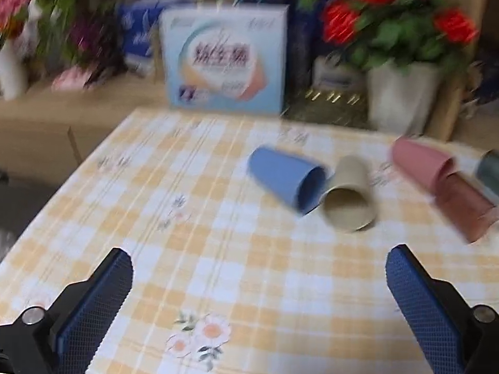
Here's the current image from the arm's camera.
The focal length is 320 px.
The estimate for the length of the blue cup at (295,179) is 4.6 inches.
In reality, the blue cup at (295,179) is 2.4 inches wide.
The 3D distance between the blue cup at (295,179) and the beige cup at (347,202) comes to 3.8 inches.
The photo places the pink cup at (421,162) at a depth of 17.9 inches.
